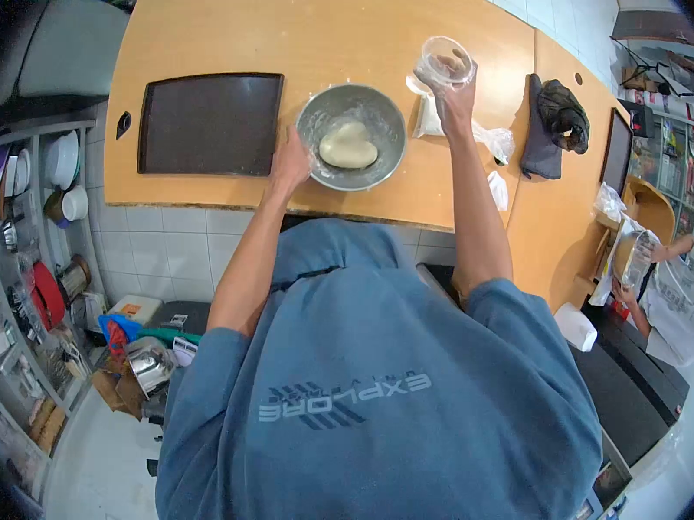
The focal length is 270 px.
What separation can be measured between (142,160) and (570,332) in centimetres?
154.5

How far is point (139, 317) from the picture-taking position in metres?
1.146

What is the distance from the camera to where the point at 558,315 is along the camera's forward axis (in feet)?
2.608

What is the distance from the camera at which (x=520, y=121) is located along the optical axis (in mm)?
536

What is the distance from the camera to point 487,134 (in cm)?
51.8

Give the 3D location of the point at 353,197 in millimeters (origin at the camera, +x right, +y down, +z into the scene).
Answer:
(15, -147, 612)

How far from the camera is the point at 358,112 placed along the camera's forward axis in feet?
1.705

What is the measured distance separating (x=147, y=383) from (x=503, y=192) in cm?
148.3

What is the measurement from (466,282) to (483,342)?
4.90 inches

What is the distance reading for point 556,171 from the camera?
0.586 m

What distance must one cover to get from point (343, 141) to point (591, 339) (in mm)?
1170

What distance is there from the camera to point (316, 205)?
2.009 ft

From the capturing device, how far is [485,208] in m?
0.340

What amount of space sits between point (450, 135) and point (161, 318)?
1.613 metres

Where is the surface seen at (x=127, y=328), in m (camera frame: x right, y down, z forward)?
(-1.157, 0.354, 1.010)

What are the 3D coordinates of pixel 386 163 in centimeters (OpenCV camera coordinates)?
(8.4, -20.7, 54.2)

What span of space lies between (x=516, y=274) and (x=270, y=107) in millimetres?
893

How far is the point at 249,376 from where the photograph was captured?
23.4cm
